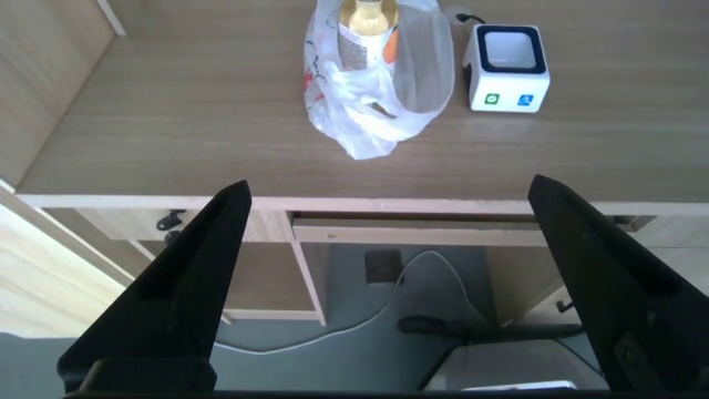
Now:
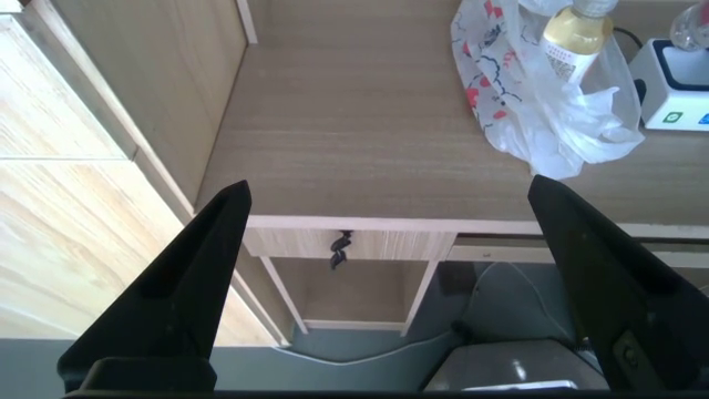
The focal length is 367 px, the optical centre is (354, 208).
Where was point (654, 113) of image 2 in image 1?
[474, 95]
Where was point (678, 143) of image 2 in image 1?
[501, 124]
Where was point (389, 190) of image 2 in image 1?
[206, 170]
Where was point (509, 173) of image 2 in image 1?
[327, 153]
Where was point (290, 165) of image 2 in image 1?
[121, 148]
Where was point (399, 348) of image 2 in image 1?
[319, 337]
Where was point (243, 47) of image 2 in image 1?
[110, 38]
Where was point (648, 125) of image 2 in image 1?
[473, 107]
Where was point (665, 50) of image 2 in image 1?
[488, 35]
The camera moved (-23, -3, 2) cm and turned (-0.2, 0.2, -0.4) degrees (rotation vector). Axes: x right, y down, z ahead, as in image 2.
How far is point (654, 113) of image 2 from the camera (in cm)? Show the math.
Match in image 1: (474, 95)
Lens distortion: small
Corrected for the turn = (474, 95) rotated by (0.2, -0.2, 0.4) degrees = (474, 95)
Shift in x = 474 - 654 = -180 px
Pixels from centre = 474 - 354 = 120 px
Depth = (focal length · move right - pixels from centre · move ahead) / shift = (367 · (-23) - 120 · 2) / (-180) = (-8441 - 240) / (-180) = -8681 / (-180) = 48.2 cm
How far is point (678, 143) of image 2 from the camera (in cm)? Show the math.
Match in image 1: (501, 124)
Lens distortion: small
Corrected for the turn = (501, 124) rotated by (0.2, -0.2, 0.4) degrees = (500, 124)
Shift in x = 500 - 678 = -178 px
Pixels from centre = 500 - 354 = 146 px
Depth = (focal length · move right - pixels from centre · move ahead) / shift = (367 · (-23) - 146 · 2) / (-178) = (-8441 - 292) / (-178) = -8733 / (-178) = 49.1 cm
